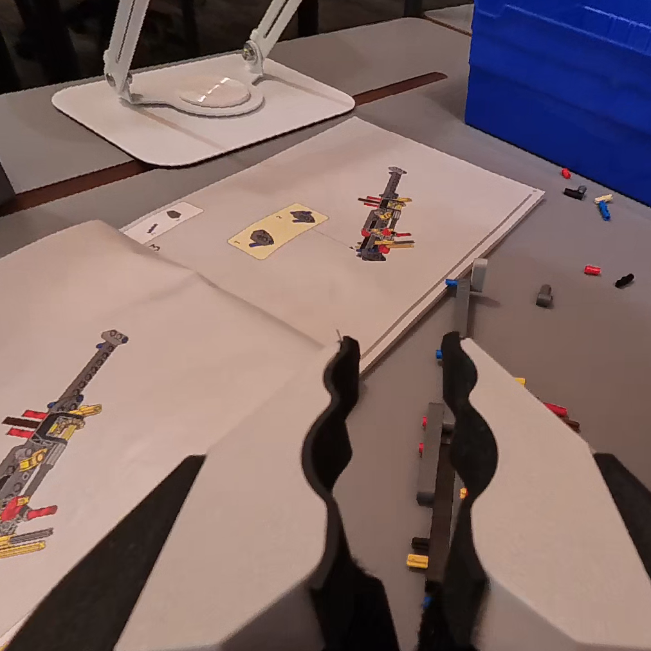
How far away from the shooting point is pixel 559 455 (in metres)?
0.09

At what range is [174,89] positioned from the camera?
20.78 inches

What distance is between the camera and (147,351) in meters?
0.27

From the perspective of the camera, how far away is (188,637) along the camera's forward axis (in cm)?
6.3

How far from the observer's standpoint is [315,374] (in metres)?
0.12

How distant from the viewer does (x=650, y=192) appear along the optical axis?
417 mm

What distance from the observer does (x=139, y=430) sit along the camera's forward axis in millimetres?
240

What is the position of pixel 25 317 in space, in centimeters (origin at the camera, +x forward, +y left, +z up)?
(29.3, 14.6, -0.3)

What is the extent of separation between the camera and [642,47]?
1.785 ft

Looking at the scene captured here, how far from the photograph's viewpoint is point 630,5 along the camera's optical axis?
54.9 cm
